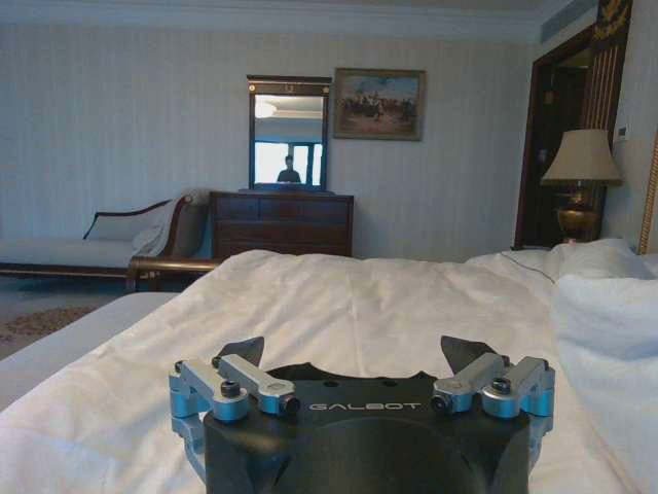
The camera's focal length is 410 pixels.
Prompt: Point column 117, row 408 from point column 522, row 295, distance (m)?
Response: It comes to 1.1 meters.

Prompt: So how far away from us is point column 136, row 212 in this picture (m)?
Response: Depth: 3.7 meters.

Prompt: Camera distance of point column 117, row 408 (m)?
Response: It's roughly 0.5 meters from the lens.

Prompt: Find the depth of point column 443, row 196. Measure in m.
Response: Estimated at 3.7 meters.

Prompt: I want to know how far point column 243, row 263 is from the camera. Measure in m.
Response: Estimated at 1.5 meters.

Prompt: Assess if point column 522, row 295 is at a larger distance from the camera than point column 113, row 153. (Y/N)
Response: N.

